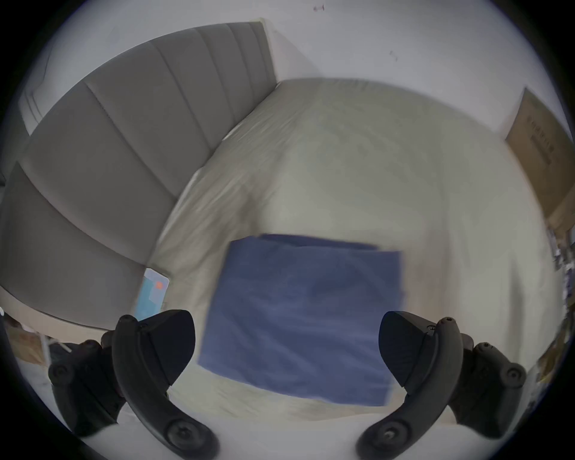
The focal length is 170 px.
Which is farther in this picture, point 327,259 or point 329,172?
point 329,172

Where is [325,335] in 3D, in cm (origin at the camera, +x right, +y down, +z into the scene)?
(4.6, 12.6, 17.7)

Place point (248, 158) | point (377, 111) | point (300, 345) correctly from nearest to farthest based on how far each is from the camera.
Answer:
point (300, 345) → point (248, 158) → point (377, 111)

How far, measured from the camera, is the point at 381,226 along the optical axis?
9.33 inches

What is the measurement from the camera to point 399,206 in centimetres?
24.6

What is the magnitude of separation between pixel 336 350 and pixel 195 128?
1.649 ft

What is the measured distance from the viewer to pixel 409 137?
12.78 inches

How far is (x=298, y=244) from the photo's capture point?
0.246m

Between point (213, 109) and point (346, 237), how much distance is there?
44.9 centimetres

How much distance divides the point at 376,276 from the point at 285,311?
12.5 cm

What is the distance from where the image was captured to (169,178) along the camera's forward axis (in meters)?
0.297

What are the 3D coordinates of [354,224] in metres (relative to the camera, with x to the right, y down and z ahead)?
(0.101, -0.010, 0.246)

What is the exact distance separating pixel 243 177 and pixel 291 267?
21.4 centimetres

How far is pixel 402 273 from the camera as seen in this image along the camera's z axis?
0.201 metres

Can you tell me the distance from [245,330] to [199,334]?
75 millimetres

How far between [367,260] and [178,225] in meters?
0.345

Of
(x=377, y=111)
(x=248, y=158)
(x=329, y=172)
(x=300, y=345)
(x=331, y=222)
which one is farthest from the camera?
(x=377, y=111)

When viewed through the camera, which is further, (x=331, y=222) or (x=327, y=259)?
(x=331, y=222)

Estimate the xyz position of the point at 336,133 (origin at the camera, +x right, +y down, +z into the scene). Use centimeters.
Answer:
(11.7, -23.2, 35.5)

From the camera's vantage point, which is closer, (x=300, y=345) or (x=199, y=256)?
(x=300, y=345)

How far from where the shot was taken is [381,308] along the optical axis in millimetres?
177

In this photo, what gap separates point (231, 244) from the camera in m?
0.259

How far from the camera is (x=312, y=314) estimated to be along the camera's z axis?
190mm
